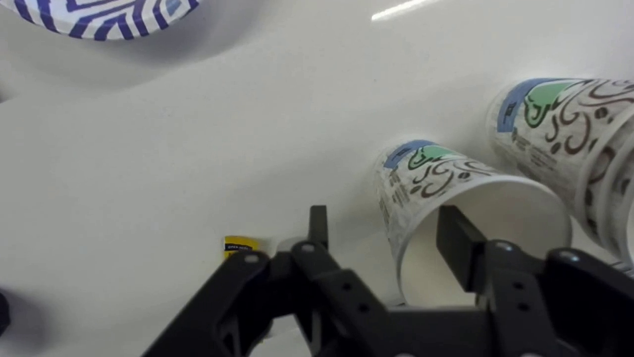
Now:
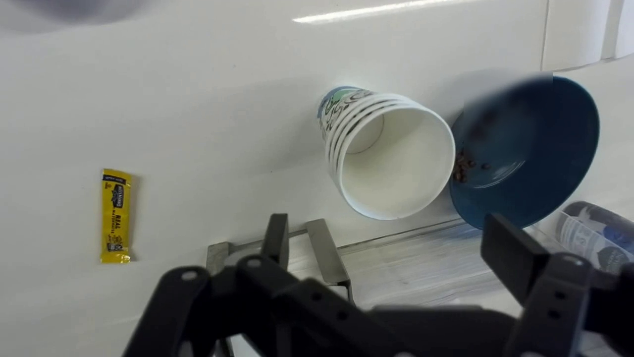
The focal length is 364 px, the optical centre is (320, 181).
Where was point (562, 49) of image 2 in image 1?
out of view
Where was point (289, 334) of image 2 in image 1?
on the gripper
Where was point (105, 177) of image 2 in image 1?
[227, 247]
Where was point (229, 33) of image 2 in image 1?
[366, 34]
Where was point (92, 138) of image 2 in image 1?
[206, 200]
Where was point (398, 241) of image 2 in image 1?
hidden
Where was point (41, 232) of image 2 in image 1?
[160, 315]
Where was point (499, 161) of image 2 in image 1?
out of view
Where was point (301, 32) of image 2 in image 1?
[467, 13]
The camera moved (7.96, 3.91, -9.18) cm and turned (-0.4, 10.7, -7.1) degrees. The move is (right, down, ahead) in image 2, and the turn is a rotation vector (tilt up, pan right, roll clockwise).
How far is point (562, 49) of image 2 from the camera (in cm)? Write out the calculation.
In image 1: out of view, so can't triangulate
Estimated depth ≈ 40.3 cm
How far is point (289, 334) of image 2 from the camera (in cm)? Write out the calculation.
In image 1: it moves with the camera, so can't triangulate
Estimated depth ≈ 9.7 cm
